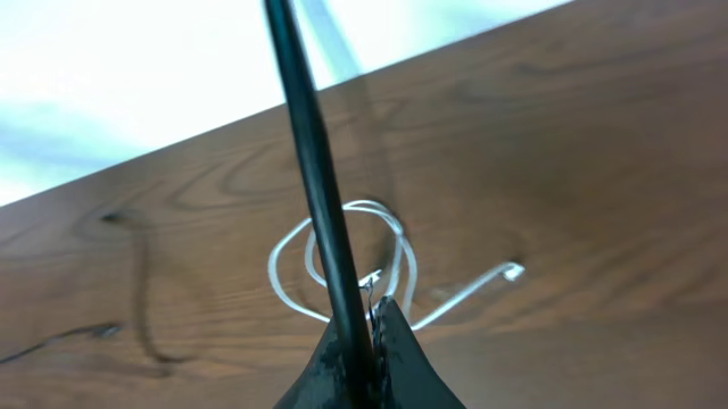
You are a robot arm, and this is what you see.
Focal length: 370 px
Question: What's the distance to pixel (466, 180) from the camera position in inches? Digits only.
Answer: 15.8

Question: Now find how far pixel (327, 377) is from pixel (527, 385). (in inches) Digits only.
Answer: 12.7

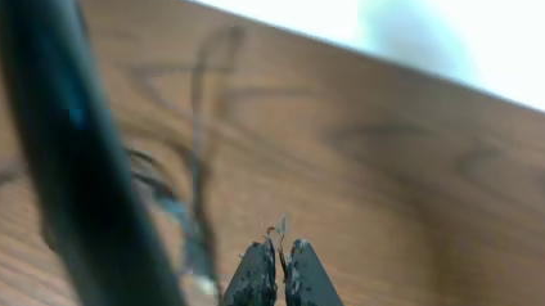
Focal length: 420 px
Question: What's the distance to pixel (224, 27) from the camera position in inches? Digits only.
Answer: 17.2

Question: Now find how far pixel (224, 27) is from pixel (454, 57). (in inches) Digits only.
Answer: 9.3

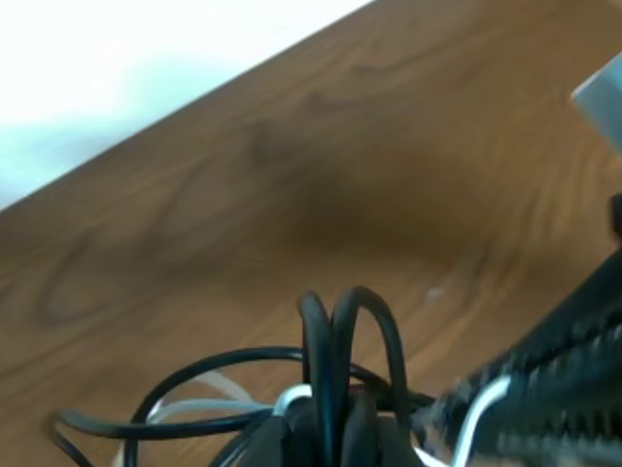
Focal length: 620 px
Question: What's the distance to pixel (176, 46) from the camera position in inches? Digits only.
Answer: 21.9

Question: Now find how far pixel (534, 397) is from pixel (397, 171). (in inches) Digits only.
Answer: 18.1

